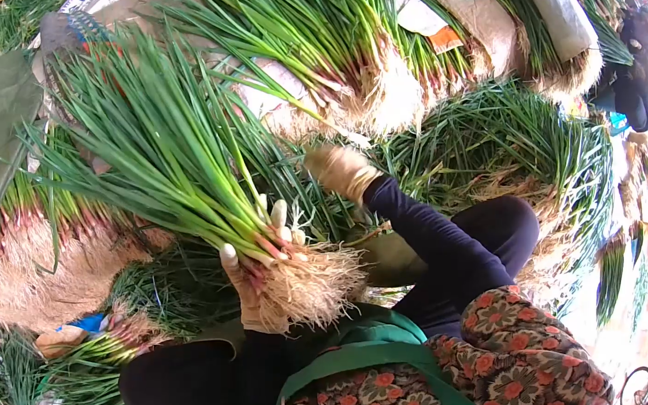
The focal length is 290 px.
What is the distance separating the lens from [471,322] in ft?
0.846

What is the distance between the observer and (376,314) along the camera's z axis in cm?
44.8

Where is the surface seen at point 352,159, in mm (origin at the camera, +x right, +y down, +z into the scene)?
(46, -68, 452)

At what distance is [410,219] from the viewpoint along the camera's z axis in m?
0.390

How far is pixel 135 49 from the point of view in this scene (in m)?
0.424

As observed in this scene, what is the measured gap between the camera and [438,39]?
70.1 cm

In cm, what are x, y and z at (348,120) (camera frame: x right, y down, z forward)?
(5.4, -17.6, 59.3)

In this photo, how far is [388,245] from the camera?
53.0cm

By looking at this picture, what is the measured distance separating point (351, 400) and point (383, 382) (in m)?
0.037

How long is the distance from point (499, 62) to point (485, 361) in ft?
3.018

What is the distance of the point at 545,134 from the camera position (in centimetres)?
67.0

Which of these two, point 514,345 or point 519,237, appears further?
point 519,237

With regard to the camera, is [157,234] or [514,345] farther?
[157,234]

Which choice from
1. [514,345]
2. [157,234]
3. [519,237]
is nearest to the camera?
[514,345]

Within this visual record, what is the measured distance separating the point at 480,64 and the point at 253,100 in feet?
2.344

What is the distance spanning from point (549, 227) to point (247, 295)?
0.633 meters

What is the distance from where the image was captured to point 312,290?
323mm

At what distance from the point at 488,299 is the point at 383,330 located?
182 millimetres

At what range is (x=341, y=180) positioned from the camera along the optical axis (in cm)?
43.7

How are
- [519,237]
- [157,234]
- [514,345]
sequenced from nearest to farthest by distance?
[514,345]
[519,237]
[157,234]

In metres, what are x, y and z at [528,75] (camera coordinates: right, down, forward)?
(0.755, -0.442, 0.764)

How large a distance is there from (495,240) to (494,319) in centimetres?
17.4
